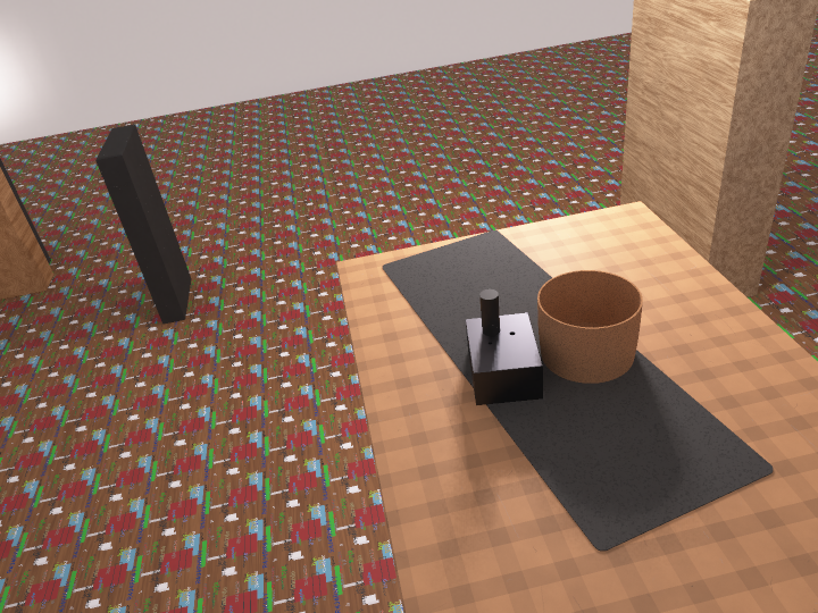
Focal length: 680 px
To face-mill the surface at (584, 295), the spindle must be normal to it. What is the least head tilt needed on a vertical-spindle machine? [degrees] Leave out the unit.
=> 89
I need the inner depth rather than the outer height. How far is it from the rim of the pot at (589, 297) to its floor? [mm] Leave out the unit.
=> 83
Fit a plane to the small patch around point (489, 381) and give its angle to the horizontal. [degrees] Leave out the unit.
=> 90
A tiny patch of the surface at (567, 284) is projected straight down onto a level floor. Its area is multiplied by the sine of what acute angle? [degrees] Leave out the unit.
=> 0
